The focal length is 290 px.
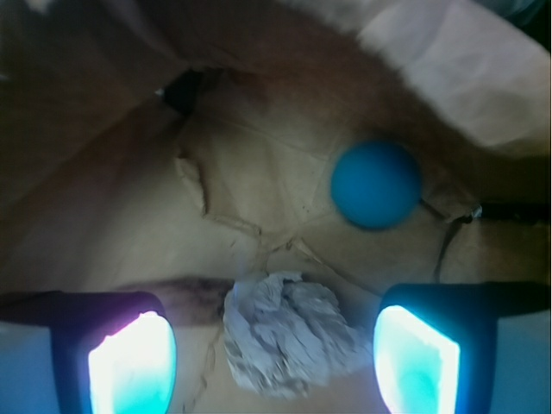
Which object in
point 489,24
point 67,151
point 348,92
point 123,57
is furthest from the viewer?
point 348,92

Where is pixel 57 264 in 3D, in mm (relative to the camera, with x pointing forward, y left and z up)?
(128, 96, -25)

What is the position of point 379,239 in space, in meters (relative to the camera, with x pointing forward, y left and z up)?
(0.141, -0.059, -0.014)

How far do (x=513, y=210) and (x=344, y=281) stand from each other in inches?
3.04

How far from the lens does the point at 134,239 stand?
14.1cm

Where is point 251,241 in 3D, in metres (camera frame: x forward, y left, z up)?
(0.143, 0.006, -0.015)

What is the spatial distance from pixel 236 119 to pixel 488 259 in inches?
5.35

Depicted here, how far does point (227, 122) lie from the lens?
0.147 m

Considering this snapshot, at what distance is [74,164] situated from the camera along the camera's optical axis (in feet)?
0.404

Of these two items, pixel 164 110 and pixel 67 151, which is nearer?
pixel 67 151

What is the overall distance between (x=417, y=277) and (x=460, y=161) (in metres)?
0.059

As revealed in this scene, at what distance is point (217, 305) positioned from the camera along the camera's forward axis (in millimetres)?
140

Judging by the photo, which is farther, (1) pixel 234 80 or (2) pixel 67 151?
(1) pixel 234 80

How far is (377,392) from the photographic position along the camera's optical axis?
5.31 inches

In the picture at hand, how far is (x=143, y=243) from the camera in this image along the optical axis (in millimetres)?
142

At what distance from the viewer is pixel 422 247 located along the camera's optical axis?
0.460ft

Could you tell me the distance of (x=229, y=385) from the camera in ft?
0.443

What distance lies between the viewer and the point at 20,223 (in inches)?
4.32

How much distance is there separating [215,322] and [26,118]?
4.43 inches

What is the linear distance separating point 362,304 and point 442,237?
5.3 cm

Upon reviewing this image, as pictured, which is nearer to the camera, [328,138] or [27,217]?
[27,217]

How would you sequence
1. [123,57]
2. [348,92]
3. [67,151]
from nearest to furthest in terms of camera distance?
1. [123,57]
2. [67,151]
3. [348,92]

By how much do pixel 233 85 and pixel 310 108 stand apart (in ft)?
0.128
